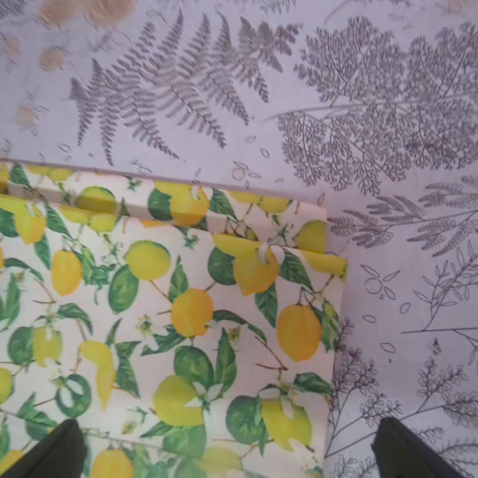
**Question:** Tell me if the lemon cloth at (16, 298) is further right than the fingers. Return a boolean.
**Answer:** False

**Question:** Along the viewing direction, how far away is the lemon cloth (centimeters)? Leave out the unit.
**Answer:** 17.9

